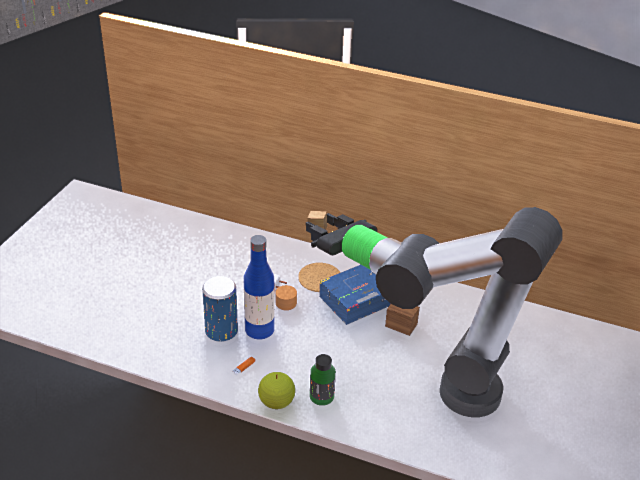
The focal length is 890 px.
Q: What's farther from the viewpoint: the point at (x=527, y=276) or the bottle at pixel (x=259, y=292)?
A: The bottle at pixel (x=259, y=292)
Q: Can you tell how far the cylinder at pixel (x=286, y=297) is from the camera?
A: Approximately 184 cm
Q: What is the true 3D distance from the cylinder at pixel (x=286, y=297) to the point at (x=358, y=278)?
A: Approximately 16 cm
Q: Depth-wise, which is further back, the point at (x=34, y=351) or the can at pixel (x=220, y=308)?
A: The point at (x=34, y=351)
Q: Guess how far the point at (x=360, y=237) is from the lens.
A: Approximately 154 cm
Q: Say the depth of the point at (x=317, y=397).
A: Approximately 164 cm
